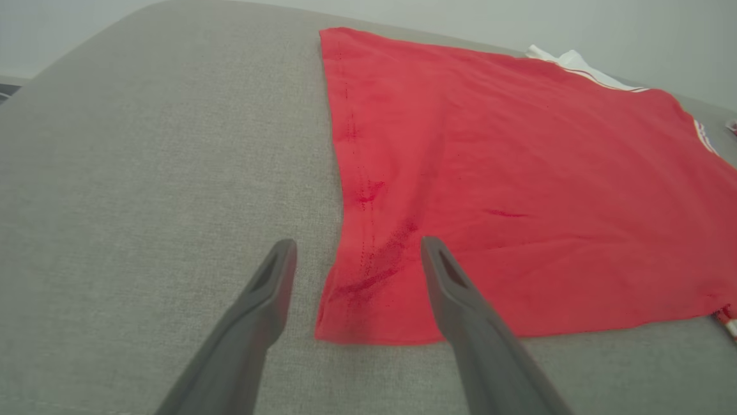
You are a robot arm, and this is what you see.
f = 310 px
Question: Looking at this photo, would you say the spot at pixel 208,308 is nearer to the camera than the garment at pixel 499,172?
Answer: yes

